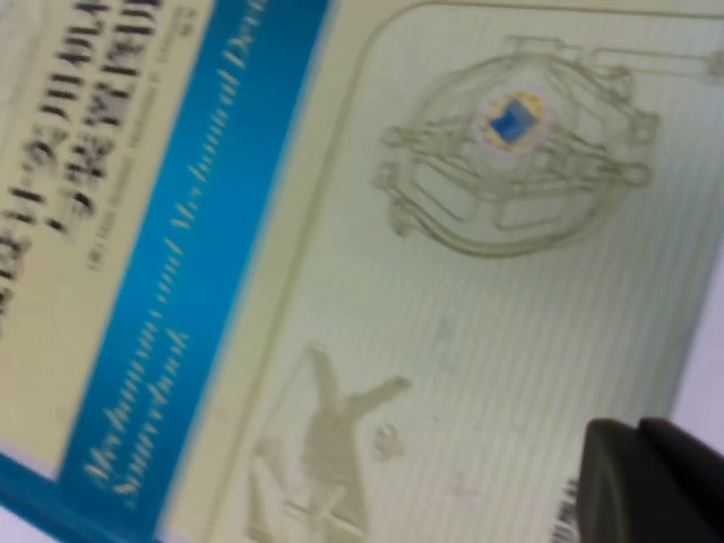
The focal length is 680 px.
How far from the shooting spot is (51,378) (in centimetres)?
21.9

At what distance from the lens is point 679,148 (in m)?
0.150

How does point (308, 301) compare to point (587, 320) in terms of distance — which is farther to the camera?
point (308, 301)

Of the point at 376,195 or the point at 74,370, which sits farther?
the point at 74,370

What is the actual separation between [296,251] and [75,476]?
0.319 ft

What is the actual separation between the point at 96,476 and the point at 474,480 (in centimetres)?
11.4

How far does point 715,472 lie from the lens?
0.314 feet

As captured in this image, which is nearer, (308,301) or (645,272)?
(645,272)

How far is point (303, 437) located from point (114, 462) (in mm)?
64

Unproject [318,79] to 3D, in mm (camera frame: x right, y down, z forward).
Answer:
(-12, -59, 195)

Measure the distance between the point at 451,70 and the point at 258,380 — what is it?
0.096m

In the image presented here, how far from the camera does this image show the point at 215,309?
19.5 centimetres

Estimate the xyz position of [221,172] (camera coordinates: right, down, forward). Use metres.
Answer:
(-0.041, -0.034, 0.204)

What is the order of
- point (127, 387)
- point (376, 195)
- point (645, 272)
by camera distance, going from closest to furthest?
point (645, 272) < point (376, 195) < point (127, 387)

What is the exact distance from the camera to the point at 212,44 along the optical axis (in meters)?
0.215

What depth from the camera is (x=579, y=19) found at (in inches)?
6.51

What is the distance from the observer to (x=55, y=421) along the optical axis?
215 millimetres

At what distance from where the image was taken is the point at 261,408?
0.599ft

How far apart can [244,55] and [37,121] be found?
87 millimetres

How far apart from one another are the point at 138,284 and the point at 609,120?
0.139 metres

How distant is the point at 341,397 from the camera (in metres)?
0.173

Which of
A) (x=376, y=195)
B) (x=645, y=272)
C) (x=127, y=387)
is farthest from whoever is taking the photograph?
(x=127, y=387)

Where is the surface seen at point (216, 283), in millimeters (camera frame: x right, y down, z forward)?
(-41, -1, 197)
